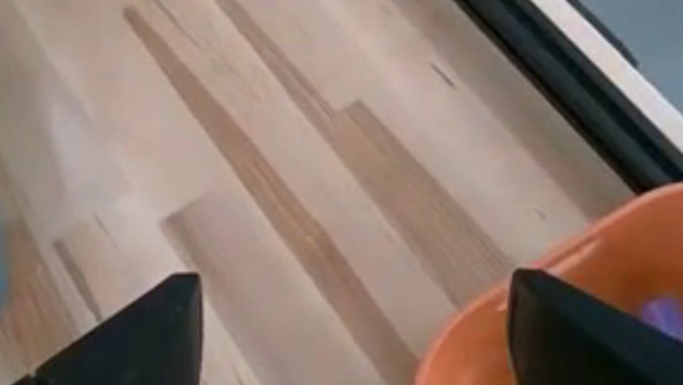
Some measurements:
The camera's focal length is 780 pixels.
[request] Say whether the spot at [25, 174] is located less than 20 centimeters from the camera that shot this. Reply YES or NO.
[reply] NO
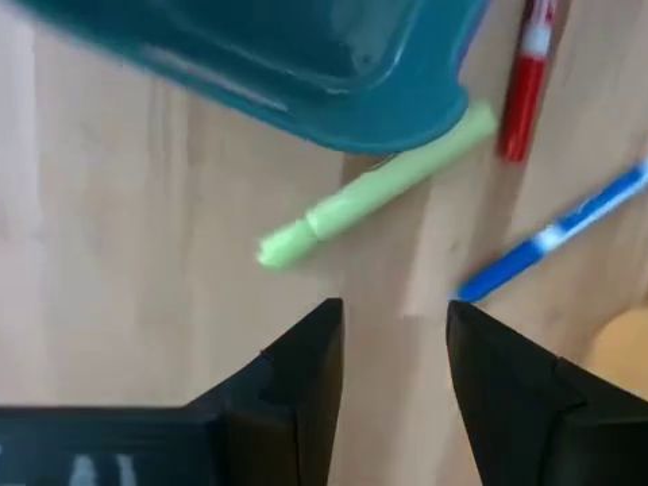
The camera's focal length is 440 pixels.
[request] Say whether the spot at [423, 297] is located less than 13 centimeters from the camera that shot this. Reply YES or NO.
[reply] NO
